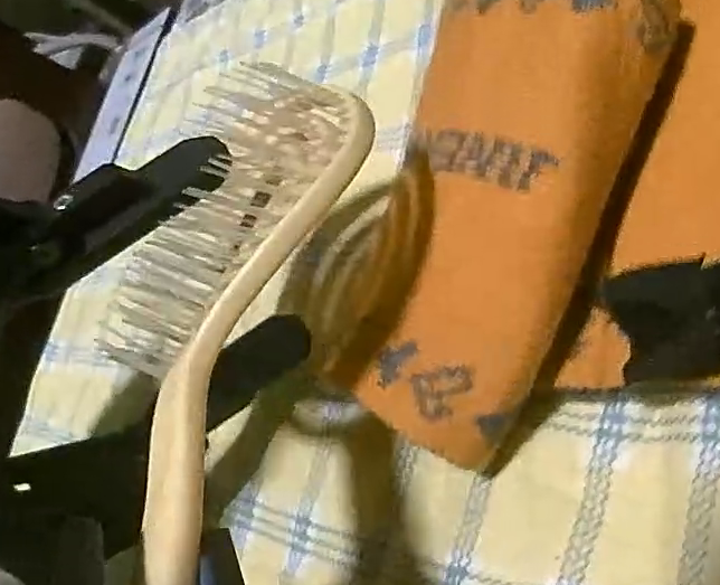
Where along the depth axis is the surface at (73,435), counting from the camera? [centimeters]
30.9
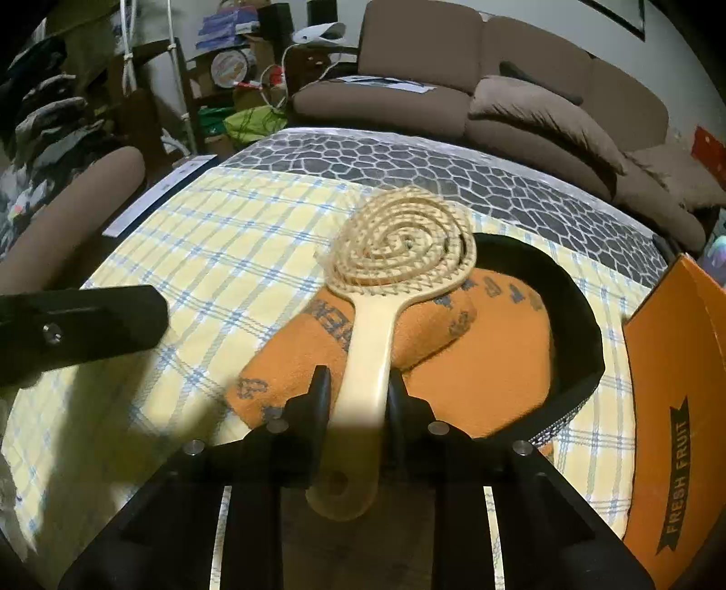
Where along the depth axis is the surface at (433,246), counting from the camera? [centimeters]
14.6
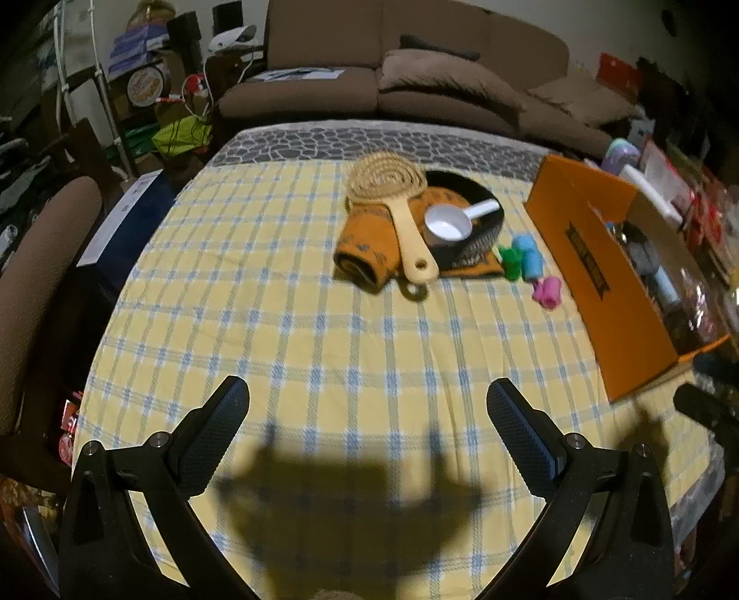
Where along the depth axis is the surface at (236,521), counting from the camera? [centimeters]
13.5
